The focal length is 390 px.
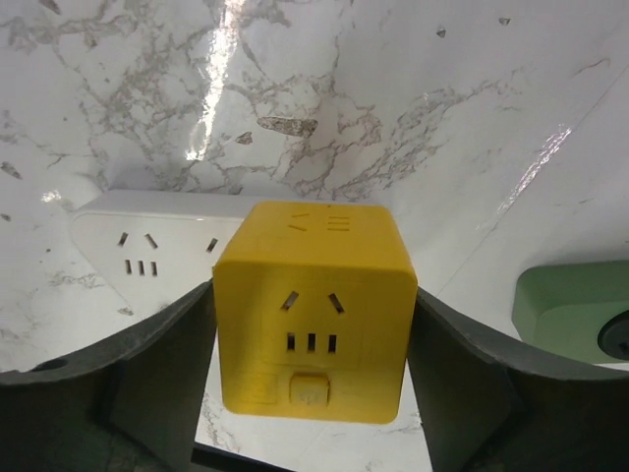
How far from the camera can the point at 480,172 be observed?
0.18m

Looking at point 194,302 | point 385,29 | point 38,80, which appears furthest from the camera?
point 38,80

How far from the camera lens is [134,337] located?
0.09 meters

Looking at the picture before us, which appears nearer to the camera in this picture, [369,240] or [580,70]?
[369,240]

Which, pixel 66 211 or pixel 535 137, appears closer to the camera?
pixel 535 137

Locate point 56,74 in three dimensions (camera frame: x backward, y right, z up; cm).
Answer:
(-16.7, -11.3, 7.2)

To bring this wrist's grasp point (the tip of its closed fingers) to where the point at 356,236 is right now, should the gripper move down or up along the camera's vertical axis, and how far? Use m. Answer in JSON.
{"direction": "up", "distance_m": 0.021}

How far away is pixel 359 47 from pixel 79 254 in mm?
193

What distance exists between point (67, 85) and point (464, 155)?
18.0 centimetres

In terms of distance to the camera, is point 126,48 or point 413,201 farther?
point 413,201

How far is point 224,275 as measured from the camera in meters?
0.11

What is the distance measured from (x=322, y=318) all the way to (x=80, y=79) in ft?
0.50

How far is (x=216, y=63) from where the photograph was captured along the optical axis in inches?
6.28

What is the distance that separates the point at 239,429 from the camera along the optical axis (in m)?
0.32

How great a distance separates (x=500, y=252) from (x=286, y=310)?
137mm

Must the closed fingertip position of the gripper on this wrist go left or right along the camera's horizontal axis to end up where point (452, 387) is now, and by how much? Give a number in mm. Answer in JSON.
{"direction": "right", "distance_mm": 36}

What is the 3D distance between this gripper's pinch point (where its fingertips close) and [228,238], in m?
0.05

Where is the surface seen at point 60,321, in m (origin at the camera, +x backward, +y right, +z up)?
(-0.261, -0.173, -0.058)

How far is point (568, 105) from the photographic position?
157mm

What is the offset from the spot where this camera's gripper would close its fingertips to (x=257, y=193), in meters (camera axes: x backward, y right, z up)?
(-0.043, -0.025, 0.042)

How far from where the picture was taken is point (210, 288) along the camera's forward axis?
13.7 centimetres

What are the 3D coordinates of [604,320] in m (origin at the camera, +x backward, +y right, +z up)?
(-0.182, 0.140, -0.040)

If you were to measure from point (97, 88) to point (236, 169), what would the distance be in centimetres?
7.0

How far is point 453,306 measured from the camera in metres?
0.22

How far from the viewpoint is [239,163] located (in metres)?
0.18

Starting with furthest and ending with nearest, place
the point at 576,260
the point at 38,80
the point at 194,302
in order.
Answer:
the point at 576,260
the point at 38,80
the point at 194,302

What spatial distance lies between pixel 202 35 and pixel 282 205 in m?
0.08
